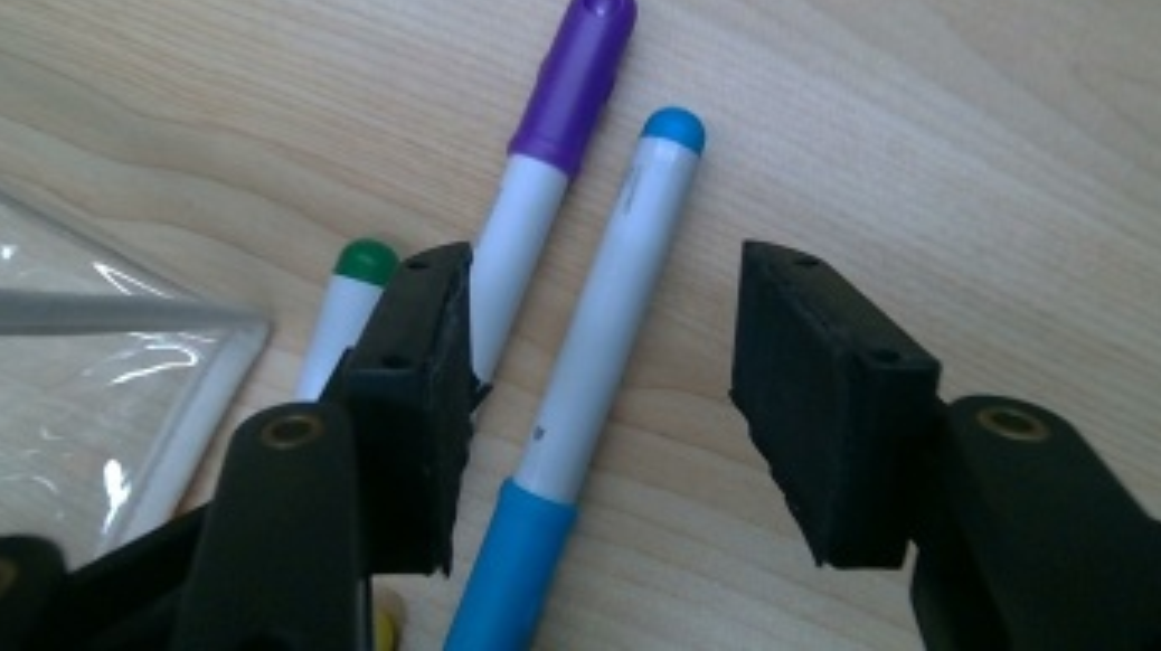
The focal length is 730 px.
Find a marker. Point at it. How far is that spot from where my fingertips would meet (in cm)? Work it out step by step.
Where the fingertips would meet: pixel (600, 290), depth ≈ 11.2 cm
Marker: pixel (505, 592), depth ≈ 14.9 cm
Ahead = object depth - fingertip depth = 14.9 - 11.2 = 3.7 cm
Right of the fingertips ≈ -1.7 cm
Down from the fingertips ≈ 6.4 cm
Total distance = √(ahead² + right² + down²) = √(3.7² + (-1.7)² + 6.4²) = 7.6 cm
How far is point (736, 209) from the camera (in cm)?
17.2
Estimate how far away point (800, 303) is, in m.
0.084
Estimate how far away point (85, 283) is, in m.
0.178
